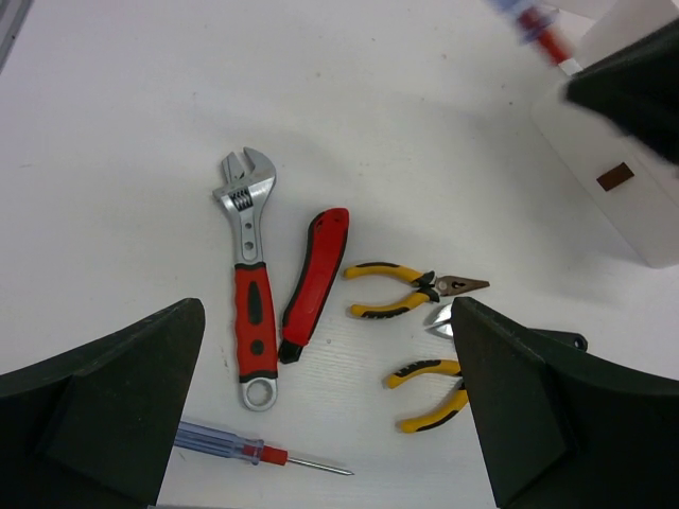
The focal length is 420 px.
> Determine the physical width of the red utility knife at (329, 228). Give it in centimeters.
Around 3.0 cm.
> Pick the farther one: the blue-handled screwdriver at (194, 437) or the red utility knife at (329, 228).
The red utility knife.
> Depth estimate for the red-handled wrench at (244, 195), please. Give it in centimeters.
Around 40.5 cm.
> Give an estimate of the overall length of the red utility knife at (329, 228). Give it in centimeters.
Around 15.4 cm.
